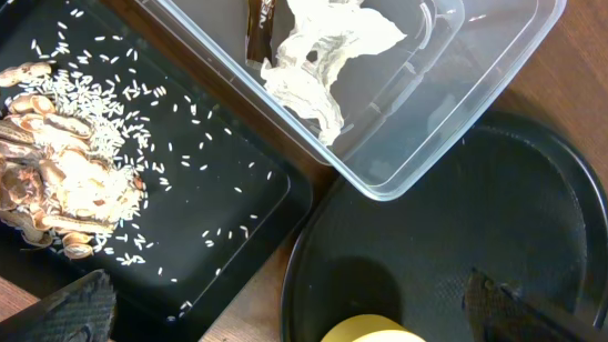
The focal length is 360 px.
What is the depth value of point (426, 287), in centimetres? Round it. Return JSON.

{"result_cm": 37}

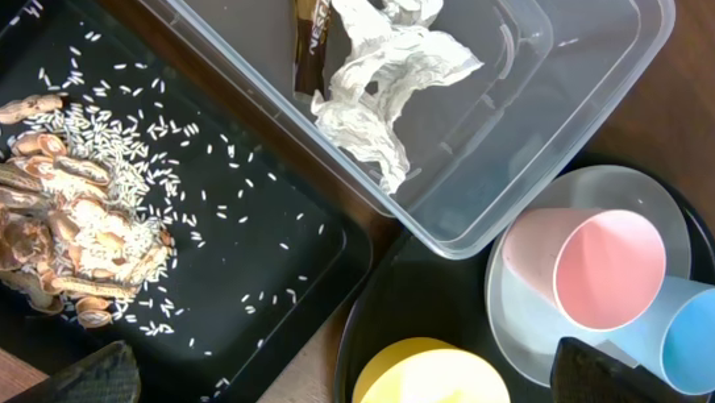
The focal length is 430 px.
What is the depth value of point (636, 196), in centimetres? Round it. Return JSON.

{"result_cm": 36}

